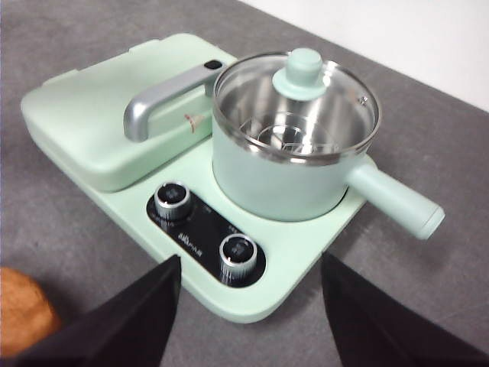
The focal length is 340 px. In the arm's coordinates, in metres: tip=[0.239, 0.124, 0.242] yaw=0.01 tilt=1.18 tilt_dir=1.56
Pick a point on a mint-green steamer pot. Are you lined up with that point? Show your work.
Mint-green steamer pot: pixel (296, 120)
Where the gripper would land if lowered vertically: below the picture
Error right in the picture ≈ 0.056 m
Error up in the picture ≈ 0.255 m
Picture right, in the arm's axes = (cos(yaw), sin(yaw)) = (cos(0.01), sin(0.01)) = (1.000, 0.010)
Picture up, in the arm's axes = (-sin(yaw), cos(yaw)) = (-0.010, 1.000)
Move = error right · picture right + error up · picture up = 0.056 · (1.000, 0.010) + 0.255 · (-0.010, 1.000) = (0.053, 0.256) m
Target = tip + move = (0.239, 0.124) + (0.053, 0.256) = (0.292, 0.380) m
Length of the move = √(0.053² + 0.256²) = 0.261 m
Lined up (within 0.02 m)? 0.261 ≥ 0.02, so no
